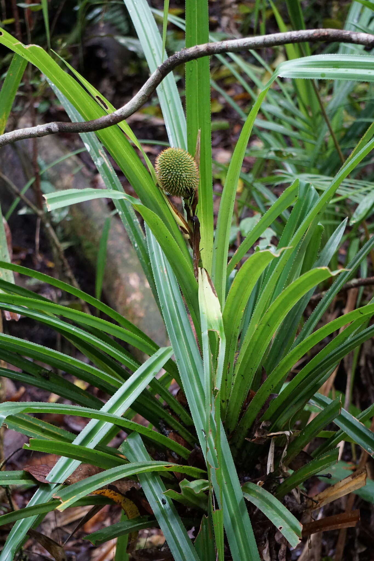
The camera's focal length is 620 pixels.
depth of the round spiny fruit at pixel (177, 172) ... 28.6 inches
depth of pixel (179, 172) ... 28.6 inches
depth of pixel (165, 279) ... 32.0 inches
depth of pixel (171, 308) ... 31.0 inches
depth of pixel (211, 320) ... 24.9 inches
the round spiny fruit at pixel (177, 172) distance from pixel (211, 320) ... 7.7 inches
